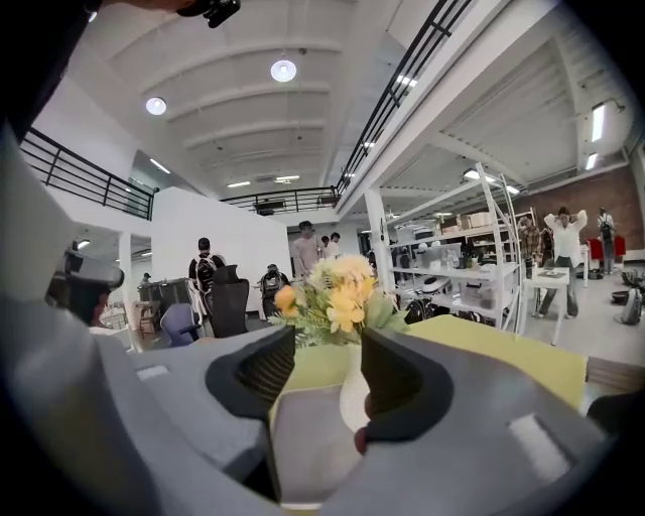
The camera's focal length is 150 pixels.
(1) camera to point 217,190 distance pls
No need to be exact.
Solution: About 713 cm from the camera.
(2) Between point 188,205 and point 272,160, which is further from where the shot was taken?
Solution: Point 272,160 sits farther back.
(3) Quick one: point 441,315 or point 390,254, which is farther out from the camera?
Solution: The more distant is point 390,254.
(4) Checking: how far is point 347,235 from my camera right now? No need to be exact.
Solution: Point 347,235 sits about 617 cm away.
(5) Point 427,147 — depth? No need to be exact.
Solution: Approximately 191 cm.
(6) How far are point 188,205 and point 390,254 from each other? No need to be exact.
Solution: Roughly 472 cm in a straight line.
